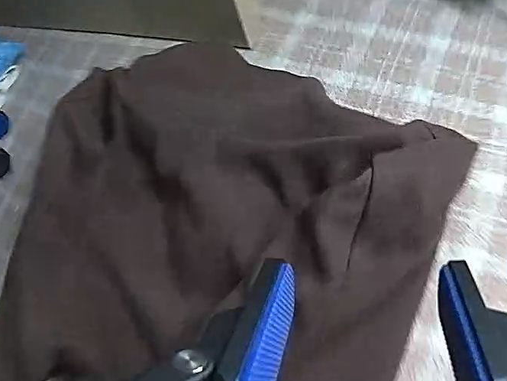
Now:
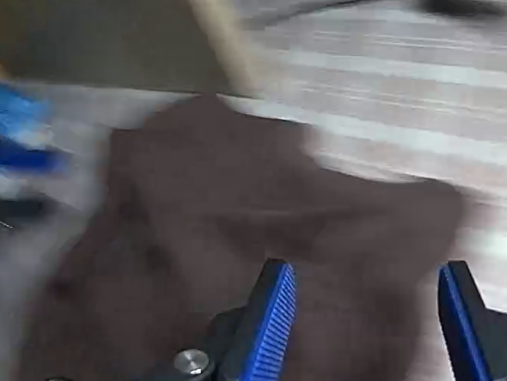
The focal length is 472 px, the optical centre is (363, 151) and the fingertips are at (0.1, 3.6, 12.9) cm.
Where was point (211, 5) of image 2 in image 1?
out of view
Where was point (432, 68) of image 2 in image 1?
[416, 36]
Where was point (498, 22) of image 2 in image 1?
[474, 4]
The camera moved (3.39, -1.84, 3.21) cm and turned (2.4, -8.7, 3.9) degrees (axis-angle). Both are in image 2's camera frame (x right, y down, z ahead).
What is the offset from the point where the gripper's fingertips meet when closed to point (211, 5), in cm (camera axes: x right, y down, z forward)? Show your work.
Match in image 1: out of view, so can't triangulate
Depth ≈ 25.4 cm
Right of the camera ≈ -8.8 cm
Down from the camera ≈ -8.5 cm
Offset = (right, down, depth) - fingertips = (-8.8, -8.5, 25.4) - (0.1, 3.6, 12.9) = (-8.9, -12.1, 12.5) cm
Is that point where the fingertips would close? no
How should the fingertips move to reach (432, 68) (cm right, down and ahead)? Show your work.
Match in image 1: (416, 36)
Lens distortion: small
Without the rotation = (416, 36) rotated by (-2.4, 8.7, -3.9) degrees = (482, 48)
Parallax in x = 482 - 432 = 50 px
Pixels from centre = 482 - 363 = 119 px
Depth = (focal length × move right - pixels from centre × move ahead) / parallax = (472 × 3.39 - 119 × 3.21) / 50 = (1600.08 - 381.99) / 50 = 1218.09 / 50 = 24.4 cm
Right of the camera = (x - centre x) × depth / focal length = (432 - 363) × 24.4 / 472 = 3.6 cm
Down from the camera = (y - centre y) × depth / focal length = (68 - 151) × 24.4 / 472 = -4.3 cm
Offset = (right, down, depth) - fingertips = (3.6, -4.3, 24.4) - (0.1, 3.6, 12.9) = (3.5, -7.9, 11.5) cm
Is that point where the fingertips would close? no
